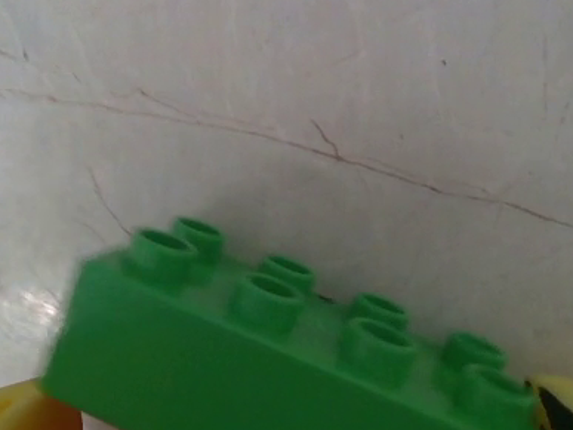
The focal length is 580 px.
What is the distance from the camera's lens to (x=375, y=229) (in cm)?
10.0

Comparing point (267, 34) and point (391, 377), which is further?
point (267, 34)

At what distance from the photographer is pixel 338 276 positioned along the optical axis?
0.101 metres

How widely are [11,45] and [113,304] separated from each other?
0.063 meters

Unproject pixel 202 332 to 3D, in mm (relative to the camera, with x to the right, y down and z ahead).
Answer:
(-10, 14, 70)

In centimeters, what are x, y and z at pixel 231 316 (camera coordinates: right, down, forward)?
(-0.7, 1.2, 7.2)

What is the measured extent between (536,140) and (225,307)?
0.058 m

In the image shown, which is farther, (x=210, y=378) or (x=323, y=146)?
(x=323, y=146)

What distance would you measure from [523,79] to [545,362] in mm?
47

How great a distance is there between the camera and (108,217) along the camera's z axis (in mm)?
107

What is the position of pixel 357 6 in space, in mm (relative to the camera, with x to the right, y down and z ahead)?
(12, -35, 96)

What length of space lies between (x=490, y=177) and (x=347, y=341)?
0.134 ft

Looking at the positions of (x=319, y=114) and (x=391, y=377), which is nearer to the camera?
(x=391, y=377)

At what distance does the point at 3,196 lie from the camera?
0.110 metres

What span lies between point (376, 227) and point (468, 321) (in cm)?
2.2

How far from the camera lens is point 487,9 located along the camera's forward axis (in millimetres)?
93

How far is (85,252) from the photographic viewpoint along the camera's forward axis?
10.8 cm

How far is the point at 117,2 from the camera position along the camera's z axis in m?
0.103

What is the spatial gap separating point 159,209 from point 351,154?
0.036 meters

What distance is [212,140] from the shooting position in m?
0.103

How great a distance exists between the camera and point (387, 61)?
0.097 m
